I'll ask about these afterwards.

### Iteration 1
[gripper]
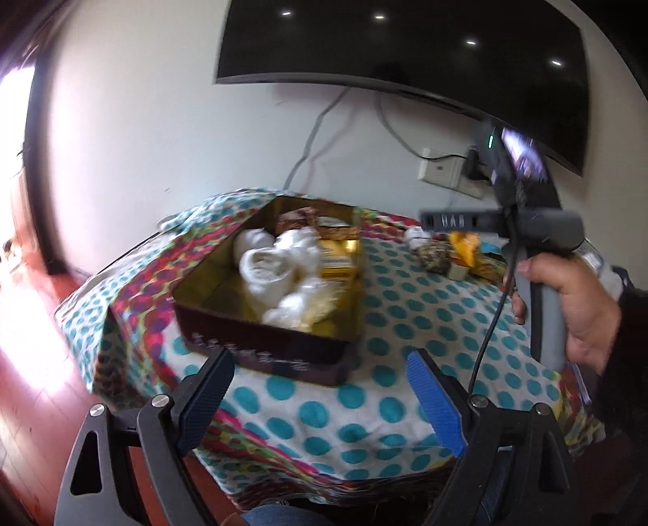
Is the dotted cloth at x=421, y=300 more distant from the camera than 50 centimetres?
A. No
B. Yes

A

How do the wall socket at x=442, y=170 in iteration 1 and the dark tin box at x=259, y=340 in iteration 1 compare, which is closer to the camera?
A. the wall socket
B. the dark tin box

B


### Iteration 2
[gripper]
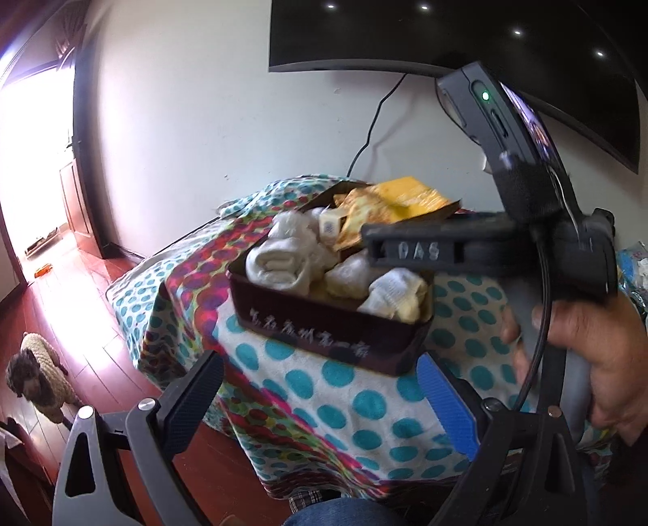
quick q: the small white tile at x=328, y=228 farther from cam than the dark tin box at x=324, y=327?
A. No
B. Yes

B

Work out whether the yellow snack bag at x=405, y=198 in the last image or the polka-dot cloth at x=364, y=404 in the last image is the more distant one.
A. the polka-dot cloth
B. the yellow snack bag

B

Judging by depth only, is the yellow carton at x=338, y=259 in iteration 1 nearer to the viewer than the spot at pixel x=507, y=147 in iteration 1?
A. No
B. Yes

A

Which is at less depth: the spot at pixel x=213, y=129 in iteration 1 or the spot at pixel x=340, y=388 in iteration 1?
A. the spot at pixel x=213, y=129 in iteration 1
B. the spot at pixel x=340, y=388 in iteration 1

B

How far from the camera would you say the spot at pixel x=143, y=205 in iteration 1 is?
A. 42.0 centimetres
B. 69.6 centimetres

B

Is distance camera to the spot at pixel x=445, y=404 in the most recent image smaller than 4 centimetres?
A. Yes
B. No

B

